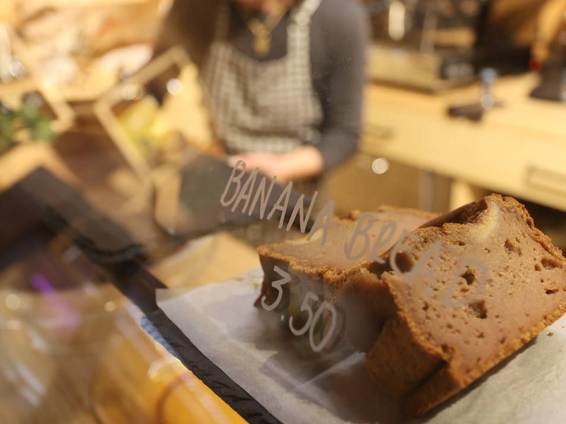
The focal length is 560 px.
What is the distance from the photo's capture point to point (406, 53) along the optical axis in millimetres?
1660

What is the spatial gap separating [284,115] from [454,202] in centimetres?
38

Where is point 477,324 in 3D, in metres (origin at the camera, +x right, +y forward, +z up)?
(0.13, 0.37, -0.07)

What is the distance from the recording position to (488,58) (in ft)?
5.71

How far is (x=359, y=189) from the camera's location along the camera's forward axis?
1.65 ft

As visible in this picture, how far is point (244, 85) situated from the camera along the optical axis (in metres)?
0.96

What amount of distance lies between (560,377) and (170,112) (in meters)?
0.87

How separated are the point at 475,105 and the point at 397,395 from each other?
4.05 ft

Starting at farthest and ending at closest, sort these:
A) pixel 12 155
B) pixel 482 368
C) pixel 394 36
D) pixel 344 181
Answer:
pixel 394 36 > pixel 12 155 > pixel 344 181 > pixel 482 368

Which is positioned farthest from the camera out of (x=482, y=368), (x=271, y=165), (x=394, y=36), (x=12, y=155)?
(x=394, y=36)

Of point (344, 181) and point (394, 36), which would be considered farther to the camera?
point (394, 36)

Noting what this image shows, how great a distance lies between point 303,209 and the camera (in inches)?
18.2

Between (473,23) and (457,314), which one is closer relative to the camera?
(457,314)

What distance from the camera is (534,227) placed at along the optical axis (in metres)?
0.40

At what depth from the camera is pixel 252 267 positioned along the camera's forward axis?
0.49 metres

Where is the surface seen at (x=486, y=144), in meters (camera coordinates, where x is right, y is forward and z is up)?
(0.48, 1.30, 0.16)

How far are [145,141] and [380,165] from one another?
53cm

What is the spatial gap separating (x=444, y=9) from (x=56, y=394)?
165 centimetres

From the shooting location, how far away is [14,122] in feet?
3.36

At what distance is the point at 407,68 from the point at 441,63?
0.10 meters

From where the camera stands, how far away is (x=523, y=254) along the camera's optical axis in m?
0.39

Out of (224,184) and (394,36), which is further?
(394,36)

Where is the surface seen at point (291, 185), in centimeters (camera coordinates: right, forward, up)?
(1, 49, 2)
